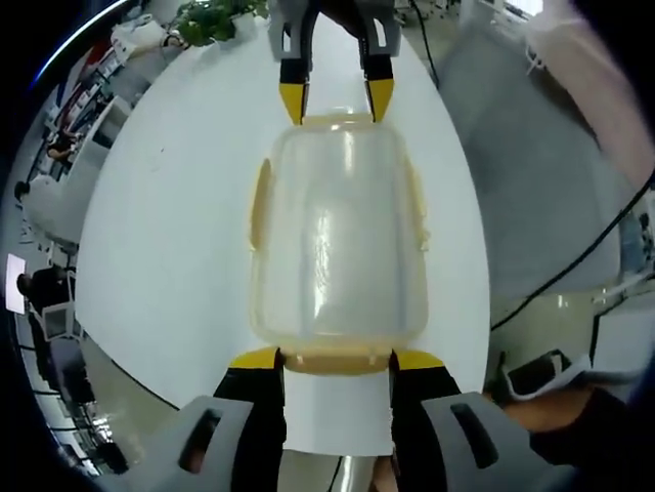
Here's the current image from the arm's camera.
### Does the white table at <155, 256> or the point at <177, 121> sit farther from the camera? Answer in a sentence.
The point at <177, 121> is further.

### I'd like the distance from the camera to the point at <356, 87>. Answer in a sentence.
Its depth is about 30.6 centimeters.

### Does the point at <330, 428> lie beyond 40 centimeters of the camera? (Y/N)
N

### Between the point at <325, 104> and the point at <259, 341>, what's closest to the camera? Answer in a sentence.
Pretty sure it's the point at <259, 341>.

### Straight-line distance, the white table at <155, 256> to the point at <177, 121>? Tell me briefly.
Looks like 35.8 centimeters.

